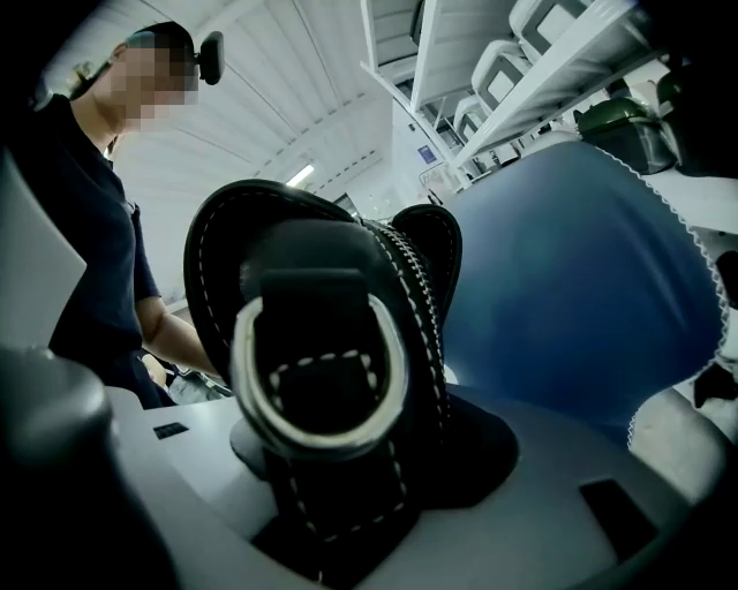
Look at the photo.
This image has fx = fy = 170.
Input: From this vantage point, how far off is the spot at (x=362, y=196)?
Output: ~394.2 cm
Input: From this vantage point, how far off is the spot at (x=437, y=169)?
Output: ~339.0 cm
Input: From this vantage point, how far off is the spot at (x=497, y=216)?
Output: ~18.7 cm
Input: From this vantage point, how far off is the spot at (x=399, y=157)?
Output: ~353.2 cm
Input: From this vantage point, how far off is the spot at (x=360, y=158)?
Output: ~348.2 cm
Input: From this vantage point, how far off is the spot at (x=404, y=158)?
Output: ~352.1 cm
